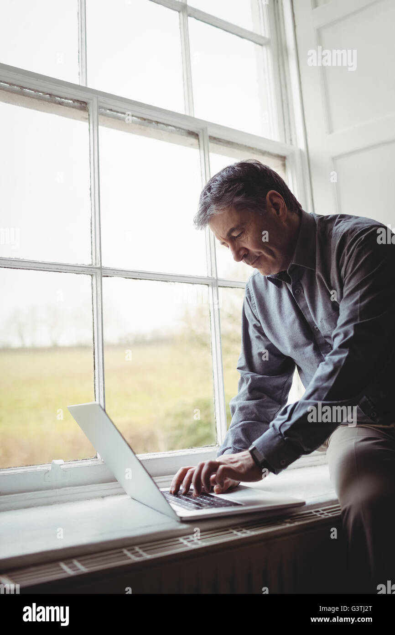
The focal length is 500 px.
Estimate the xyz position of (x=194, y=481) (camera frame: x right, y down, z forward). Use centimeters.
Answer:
(-1, 40, 122)

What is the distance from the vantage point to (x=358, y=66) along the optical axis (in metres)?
2.06

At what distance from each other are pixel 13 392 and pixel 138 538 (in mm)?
735

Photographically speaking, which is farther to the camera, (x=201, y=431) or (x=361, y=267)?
(x=201, y=431)

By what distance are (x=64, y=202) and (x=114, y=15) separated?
0.84m

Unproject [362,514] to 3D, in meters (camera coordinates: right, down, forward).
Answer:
(0.37, 0.44, 1.12)

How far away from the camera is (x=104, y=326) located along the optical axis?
1.65m

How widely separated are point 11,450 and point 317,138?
1769 mm

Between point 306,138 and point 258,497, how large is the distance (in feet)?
5.47

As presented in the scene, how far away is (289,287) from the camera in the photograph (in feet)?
5.20

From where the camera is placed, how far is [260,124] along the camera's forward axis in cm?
231

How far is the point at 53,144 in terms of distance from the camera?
1.66m

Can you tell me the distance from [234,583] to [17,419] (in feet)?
2.74

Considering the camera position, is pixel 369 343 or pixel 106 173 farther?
pixel 106 173

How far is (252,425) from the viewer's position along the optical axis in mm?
1517

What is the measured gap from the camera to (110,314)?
1697mm

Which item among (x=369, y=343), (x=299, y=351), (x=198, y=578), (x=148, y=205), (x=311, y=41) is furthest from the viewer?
(x=311, y=41)

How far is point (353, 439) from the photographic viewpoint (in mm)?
1333

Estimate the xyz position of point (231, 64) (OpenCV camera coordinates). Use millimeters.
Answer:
(154, -1144, 2244)

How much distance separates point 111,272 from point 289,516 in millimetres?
960

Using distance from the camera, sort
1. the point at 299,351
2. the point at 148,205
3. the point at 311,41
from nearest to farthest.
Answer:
the point at 299,351 < the point at 148,205 < the point at 311,41

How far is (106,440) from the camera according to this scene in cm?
117

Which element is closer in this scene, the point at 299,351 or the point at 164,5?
the point at 299,351
